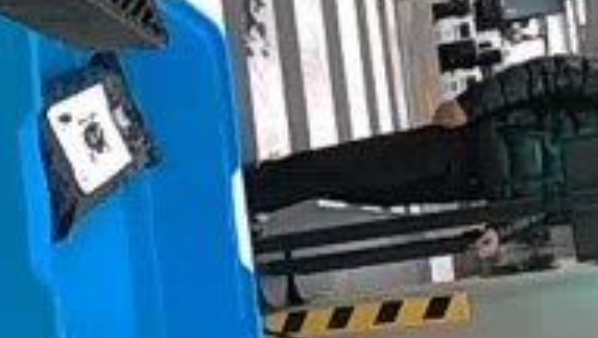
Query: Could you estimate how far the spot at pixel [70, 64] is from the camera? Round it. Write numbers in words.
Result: fifty-two centimetres
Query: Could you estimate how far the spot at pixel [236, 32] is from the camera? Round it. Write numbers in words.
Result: two hundred eighty-seven centimetres
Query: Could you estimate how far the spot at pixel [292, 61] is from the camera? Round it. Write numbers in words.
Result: three hundred fifty centimetres
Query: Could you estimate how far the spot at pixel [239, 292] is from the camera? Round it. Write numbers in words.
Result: fifty-six centimetres
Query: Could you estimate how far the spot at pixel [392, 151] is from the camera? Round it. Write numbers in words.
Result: two hundred forty-seven centimetres
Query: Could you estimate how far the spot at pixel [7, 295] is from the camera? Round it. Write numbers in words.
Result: thirty-seven centimetres
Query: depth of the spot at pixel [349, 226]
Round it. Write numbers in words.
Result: one hundred eighty-five centimetres
